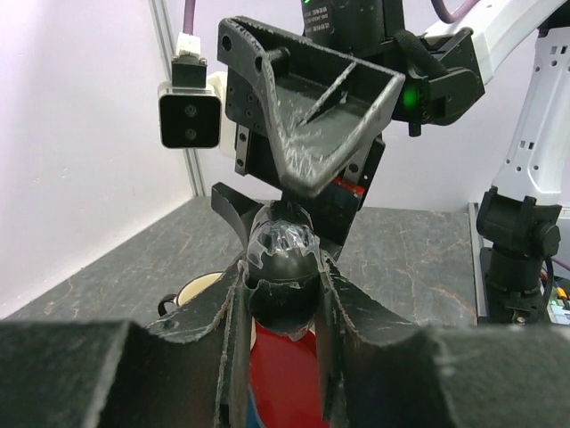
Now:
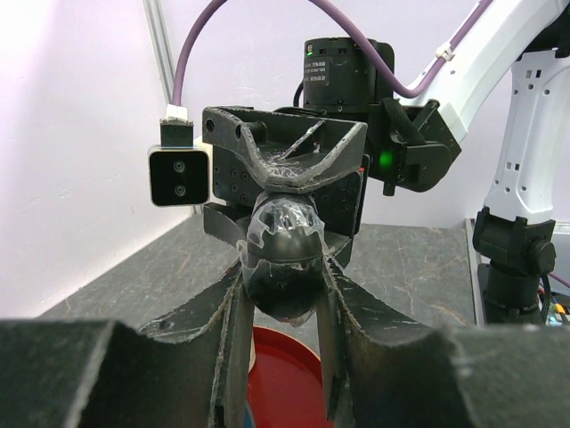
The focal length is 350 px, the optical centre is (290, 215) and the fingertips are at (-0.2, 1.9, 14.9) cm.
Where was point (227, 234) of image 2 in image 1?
[230, 220]
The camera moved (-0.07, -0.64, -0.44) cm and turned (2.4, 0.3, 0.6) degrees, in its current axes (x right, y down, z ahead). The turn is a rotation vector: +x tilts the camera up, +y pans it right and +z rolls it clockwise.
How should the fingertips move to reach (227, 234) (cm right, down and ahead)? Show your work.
In image 1: (230, 220)
Lens distortion: small
Without the rotation = (230, 220) rotated by (-2.4, -0.3, -0.6) degrees = (228, 235)
Parallax in x = 228 - 227 = 1 px, too small to triangulate
Depth by eye ~ 21.4 cm
Right of the camera = (x - centre x) * depth / focal length = (227 - 290) * 21.4 / 350 = -3.9 cm
Down from the camera = (y - centre y) * depth / focal length = (234 - 215) * 21.4 / 350 = 1.2 cm
From the fingertips = (right, down, depth) - fingertips = (-3.9, 1.2, 21.4) - (-0.2, 1.9, 14.9) = (-3.7, -0.7, 6.5) cm
Between the fingers? no
